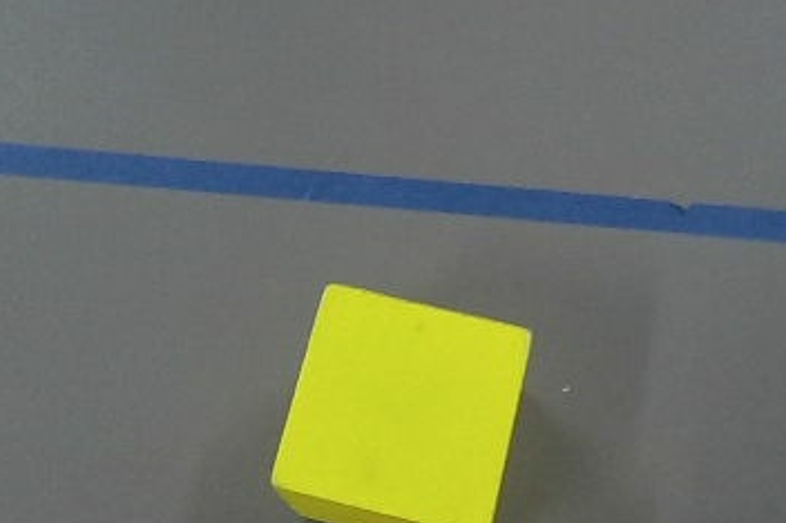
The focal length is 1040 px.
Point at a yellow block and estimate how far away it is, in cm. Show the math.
Position in the image: (394, 450)
Opposite edges: (295, 392), (507, 445)
Size in the image = √((507 − 295)² + (445 − 392)²) = 219 px
Real size ≈ 4.2 cm
Distance = focal length × real size ÷ size in the image = 1040 × 4.2 ÷ 219 = 19.9 cm
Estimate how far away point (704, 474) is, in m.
0.250
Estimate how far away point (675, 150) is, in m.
0.275
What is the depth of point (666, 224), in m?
0.268
